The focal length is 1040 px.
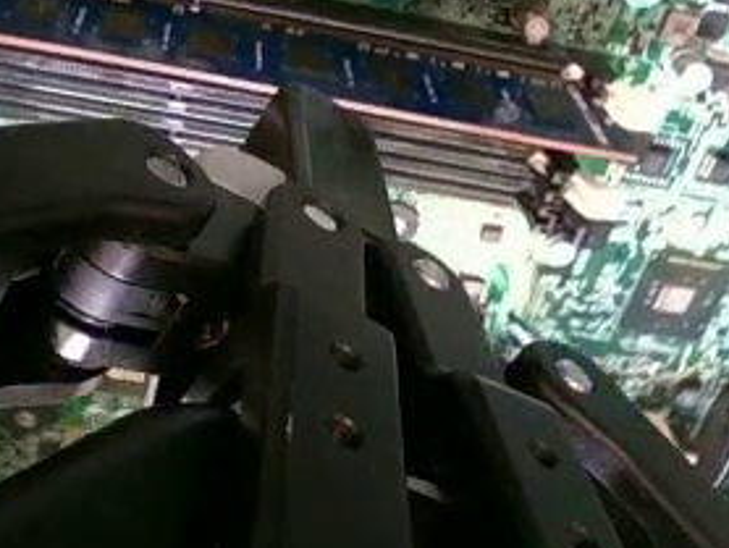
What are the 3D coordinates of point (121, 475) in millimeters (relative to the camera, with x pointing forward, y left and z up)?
(77, 18, -15)

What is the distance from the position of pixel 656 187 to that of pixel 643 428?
128 mm

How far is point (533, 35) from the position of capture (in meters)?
0.20

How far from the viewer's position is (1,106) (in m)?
0.20

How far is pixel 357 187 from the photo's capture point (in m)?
0.14

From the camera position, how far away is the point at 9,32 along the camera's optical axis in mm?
162

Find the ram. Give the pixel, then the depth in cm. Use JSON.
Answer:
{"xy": [218, 43], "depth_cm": 17.7}

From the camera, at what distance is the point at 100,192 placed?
0.324 feet

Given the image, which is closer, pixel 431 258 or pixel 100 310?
pixel 100 310

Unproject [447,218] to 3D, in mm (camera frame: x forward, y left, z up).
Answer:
(235, -18, 13)

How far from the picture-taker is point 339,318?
9.8 centimetres

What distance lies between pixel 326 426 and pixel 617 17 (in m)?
0.15

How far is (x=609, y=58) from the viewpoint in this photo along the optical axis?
0.22 meters

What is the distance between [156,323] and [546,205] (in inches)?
5.00

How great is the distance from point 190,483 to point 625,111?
0.479ft

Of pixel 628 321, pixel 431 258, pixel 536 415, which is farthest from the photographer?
pixel 628 321

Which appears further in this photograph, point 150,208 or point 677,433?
point 677,433

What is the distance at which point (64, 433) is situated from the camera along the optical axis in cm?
26.0
